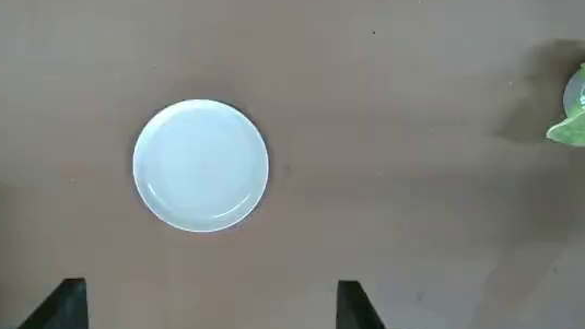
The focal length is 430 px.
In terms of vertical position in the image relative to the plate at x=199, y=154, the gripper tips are further down.
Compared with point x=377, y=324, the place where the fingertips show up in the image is higher.
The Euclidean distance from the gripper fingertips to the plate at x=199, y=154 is 43.3 cm.
